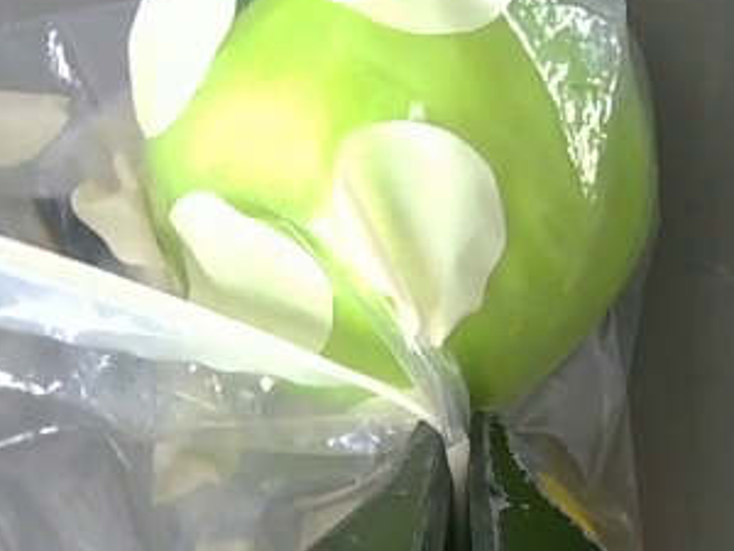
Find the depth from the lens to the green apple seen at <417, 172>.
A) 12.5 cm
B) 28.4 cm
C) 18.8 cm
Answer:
A
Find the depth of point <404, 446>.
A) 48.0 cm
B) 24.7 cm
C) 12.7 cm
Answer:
C
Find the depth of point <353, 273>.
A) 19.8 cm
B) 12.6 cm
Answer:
B
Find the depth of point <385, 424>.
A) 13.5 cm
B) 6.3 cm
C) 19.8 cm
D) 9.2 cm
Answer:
A
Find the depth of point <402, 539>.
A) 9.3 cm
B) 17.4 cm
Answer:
A
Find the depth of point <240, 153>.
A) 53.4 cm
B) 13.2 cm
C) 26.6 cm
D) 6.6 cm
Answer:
B
